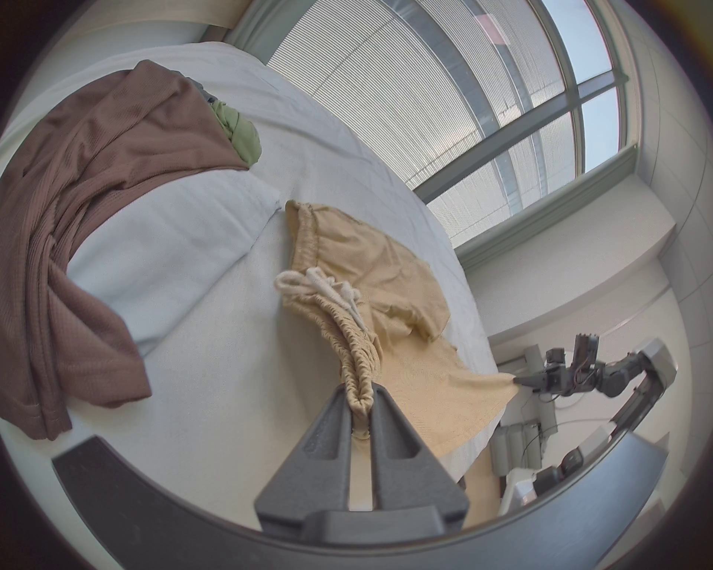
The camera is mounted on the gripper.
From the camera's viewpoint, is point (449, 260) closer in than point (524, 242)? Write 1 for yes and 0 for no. 1
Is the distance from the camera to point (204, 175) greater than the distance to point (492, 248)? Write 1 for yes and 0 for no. 0
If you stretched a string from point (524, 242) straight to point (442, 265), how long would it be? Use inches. 57.4
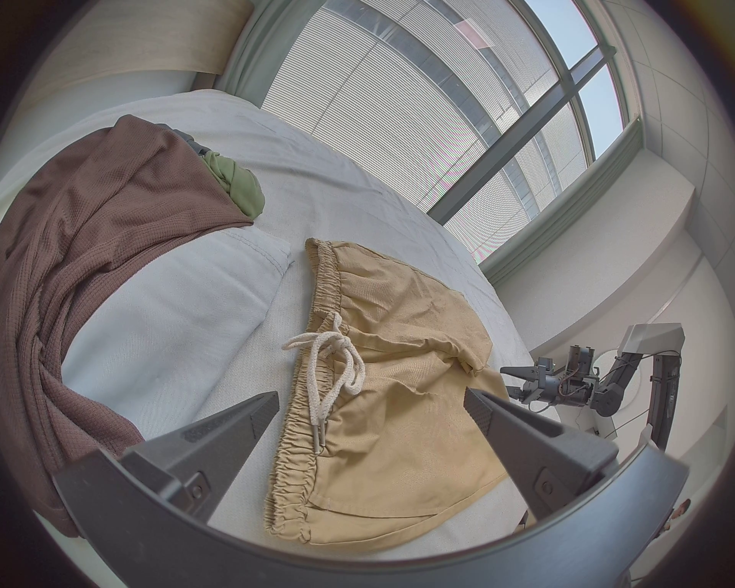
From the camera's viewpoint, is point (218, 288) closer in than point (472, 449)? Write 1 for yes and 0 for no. 1
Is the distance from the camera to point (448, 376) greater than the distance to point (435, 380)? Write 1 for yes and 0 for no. 1
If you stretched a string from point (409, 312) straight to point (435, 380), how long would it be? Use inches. 4.6
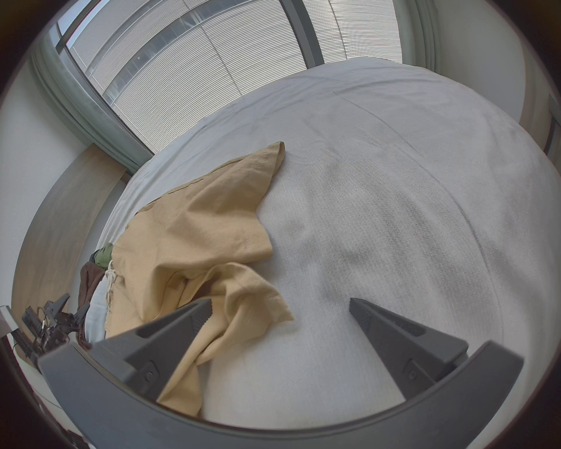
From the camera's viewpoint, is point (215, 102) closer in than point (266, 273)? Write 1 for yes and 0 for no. 0
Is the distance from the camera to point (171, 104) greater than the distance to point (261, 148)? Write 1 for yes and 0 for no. 1
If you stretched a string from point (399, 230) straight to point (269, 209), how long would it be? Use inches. 4.8
